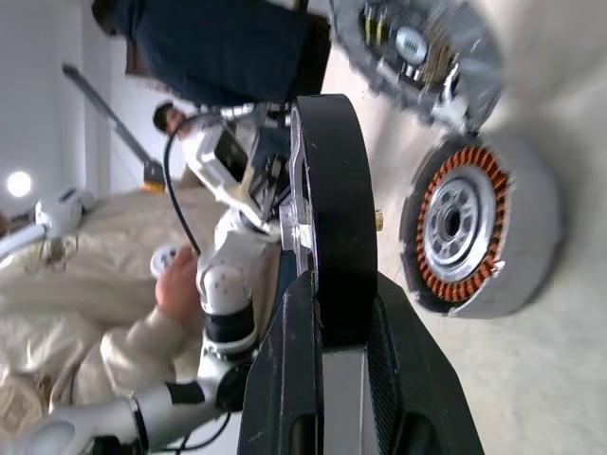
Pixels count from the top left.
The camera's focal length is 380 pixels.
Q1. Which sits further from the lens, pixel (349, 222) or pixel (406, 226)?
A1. Pixel (406, 226).

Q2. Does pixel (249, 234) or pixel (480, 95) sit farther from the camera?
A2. Pixel (249, 234).

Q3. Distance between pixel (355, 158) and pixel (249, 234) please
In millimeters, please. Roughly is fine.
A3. ~305 millimetres.

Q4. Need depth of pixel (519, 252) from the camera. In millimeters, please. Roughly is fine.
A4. ~151 millimetres.

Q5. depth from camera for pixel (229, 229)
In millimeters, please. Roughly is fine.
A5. ~380 millimetres.

